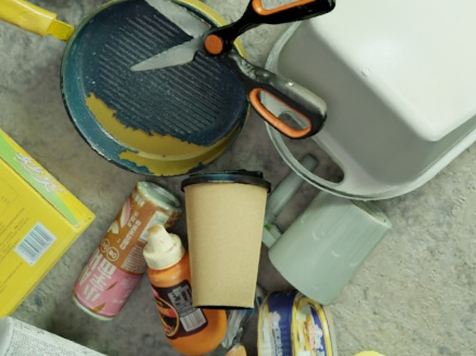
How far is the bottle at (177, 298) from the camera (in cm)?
103.1
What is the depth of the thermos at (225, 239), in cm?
100.4
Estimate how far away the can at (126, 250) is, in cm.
105.9
